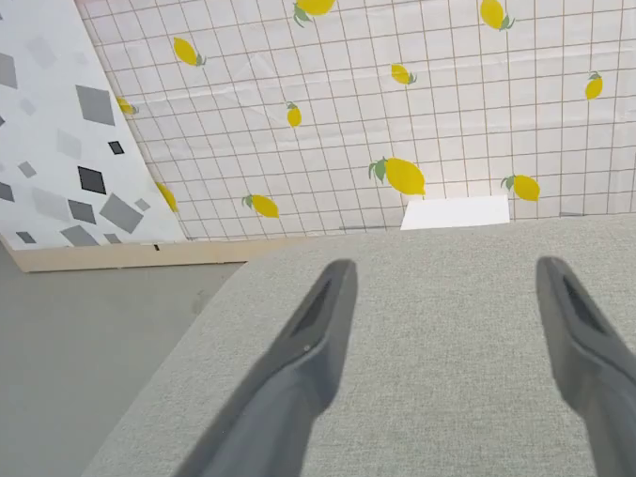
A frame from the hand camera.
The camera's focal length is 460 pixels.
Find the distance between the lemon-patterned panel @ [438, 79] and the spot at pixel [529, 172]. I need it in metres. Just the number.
0.262
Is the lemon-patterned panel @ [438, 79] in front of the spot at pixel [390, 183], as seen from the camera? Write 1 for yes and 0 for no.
1
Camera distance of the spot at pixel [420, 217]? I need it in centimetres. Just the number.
91.6
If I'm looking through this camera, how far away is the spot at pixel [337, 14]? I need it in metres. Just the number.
0.821
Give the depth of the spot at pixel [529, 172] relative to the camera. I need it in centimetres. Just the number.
86.3
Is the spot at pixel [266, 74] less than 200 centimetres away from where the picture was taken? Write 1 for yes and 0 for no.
1
